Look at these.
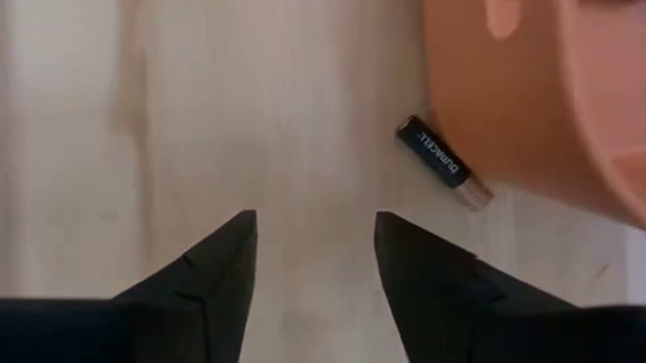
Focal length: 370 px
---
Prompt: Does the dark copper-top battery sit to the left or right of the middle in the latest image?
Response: right

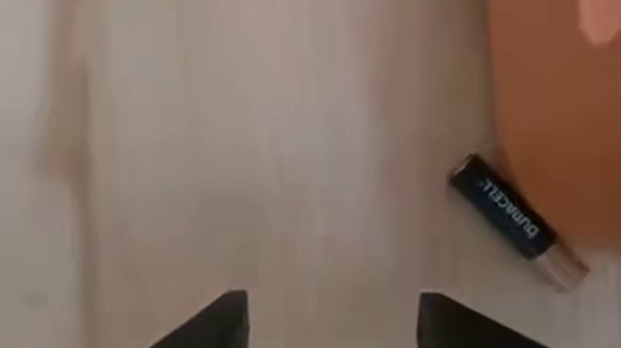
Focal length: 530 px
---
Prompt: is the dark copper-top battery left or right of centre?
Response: right

